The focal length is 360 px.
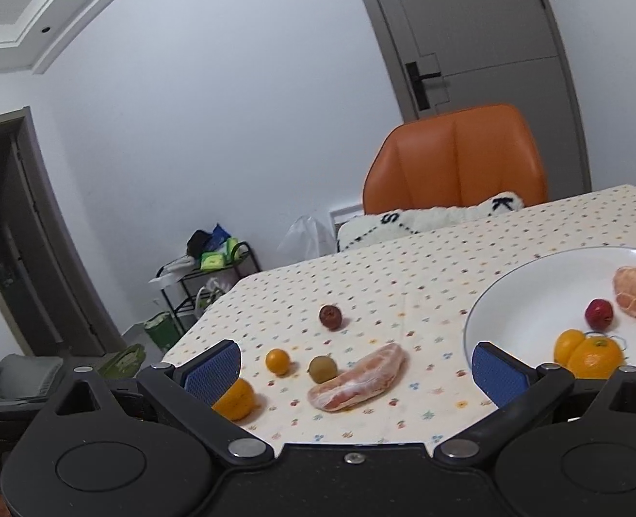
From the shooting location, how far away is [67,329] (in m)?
2.58

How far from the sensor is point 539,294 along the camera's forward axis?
0.26m

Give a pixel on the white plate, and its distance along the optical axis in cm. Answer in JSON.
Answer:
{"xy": [509, 320], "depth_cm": 25.2}

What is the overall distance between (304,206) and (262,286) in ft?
4.37

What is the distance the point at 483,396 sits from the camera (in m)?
0.22

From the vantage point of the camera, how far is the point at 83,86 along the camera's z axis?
6.263ft

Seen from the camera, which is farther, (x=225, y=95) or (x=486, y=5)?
(x=225, y=95)

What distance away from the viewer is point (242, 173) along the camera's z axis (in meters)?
1.89

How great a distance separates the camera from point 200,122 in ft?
6.00

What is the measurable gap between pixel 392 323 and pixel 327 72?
1.54 metres

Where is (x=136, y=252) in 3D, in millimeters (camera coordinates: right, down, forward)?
(-1280, -39, 2315)

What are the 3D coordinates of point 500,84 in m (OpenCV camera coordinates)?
(0.819, -0.807, 1.368)

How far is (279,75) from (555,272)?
169.0 cm

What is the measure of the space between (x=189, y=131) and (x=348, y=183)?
94.7cm

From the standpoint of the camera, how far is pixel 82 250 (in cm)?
231.7

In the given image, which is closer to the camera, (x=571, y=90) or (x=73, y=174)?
(x=571, y=90)

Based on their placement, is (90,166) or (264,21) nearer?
(264,21)

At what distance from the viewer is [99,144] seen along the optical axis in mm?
2053
